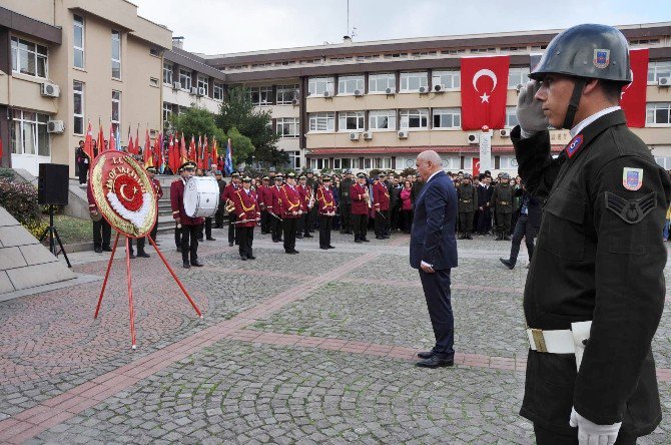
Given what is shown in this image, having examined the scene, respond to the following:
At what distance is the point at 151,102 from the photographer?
1470 inches

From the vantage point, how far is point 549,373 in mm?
1996

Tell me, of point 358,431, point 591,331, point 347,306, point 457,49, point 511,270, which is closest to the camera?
point 591,331

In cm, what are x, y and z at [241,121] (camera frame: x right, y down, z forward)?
(-708, -761, 4053)

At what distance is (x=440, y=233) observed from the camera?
539 cm

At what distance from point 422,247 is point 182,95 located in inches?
1622

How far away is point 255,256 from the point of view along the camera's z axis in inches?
529

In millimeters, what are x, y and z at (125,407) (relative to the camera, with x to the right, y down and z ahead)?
(-1687, 1485, 4309)

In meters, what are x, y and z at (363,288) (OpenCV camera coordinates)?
(0.48, 1.14, 9.32)

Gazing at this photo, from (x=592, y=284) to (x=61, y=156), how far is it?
105ft

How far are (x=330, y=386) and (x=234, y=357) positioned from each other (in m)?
1.30

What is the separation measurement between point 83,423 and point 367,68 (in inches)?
1716

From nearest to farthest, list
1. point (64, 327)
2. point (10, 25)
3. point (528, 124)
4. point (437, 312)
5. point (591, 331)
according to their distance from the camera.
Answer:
1. point (591, 331)
2. point (528, 124)
3. point (437, 312)
4. point (64, 327)
5. point (10, 25)

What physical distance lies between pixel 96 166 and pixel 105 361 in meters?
2.32

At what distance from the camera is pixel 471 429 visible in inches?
153

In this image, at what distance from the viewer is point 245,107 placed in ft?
135

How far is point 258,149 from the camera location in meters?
42.2

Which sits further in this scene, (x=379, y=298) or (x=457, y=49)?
(x=457, y=49)

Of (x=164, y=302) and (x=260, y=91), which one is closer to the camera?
(x=164, y=302)

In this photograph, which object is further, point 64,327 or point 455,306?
point 455,306

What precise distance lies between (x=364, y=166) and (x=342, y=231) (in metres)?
26.3

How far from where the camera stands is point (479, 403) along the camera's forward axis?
14.4 ft

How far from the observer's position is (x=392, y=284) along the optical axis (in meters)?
9.70
